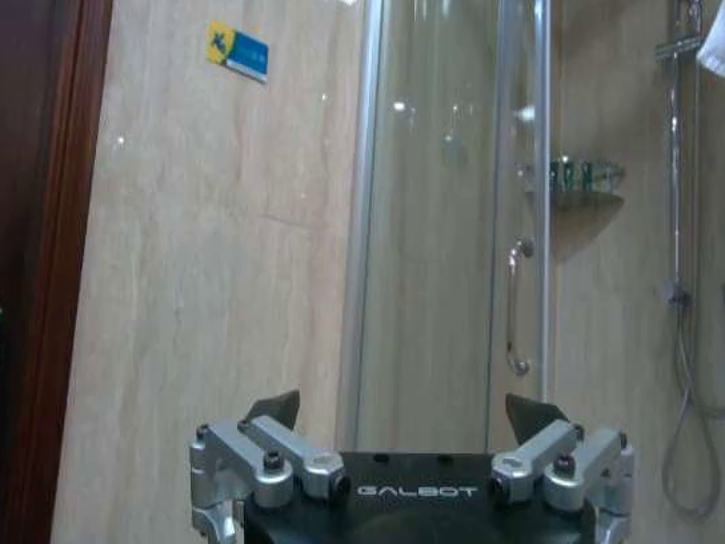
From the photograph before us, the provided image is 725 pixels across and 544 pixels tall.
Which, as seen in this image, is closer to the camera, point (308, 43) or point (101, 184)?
point (101, 184)

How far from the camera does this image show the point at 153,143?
76.8 cm

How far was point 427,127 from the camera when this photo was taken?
0.867 meters

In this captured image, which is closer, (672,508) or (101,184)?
(101,184)

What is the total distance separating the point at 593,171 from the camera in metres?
1.333

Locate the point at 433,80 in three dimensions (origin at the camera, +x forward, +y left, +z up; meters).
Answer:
(0.869, -0.146, 0.292)

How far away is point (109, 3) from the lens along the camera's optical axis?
72.5cm

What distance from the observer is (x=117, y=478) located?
0.726 meters

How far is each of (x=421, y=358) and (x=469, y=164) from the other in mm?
274

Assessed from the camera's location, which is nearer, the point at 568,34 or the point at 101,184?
the point at 101,184

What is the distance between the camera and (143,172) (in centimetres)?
75.8

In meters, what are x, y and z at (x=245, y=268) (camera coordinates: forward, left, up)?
(0.848, 0.222, 0.006)

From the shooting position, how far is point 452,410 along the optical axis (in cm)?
71.9

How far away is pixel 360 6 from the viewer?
101.3 centimetres

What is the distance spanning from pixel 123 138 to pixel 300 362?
1.449 ft

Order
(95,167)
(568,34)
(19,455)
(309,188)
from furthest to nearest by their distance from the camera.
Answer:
(568,34) > (309,188) > (95,167) > (19,455)

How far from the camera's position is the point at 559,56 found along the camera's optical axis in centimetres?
147.0

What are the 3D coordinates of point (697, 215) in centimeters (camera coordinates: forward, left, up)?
(111.9, -90.2, 11.4)

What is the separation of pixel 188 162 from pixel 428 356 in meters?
0.507

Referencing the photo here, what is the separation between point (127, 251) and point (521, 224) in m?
0.645

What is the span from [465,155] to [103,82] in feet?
1.998

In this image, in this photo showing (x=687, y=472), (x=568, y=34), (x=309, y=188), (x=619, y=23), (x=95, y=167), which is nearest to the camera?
(x=95, y=167)

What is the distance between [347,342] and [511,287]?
41.2 centimetres
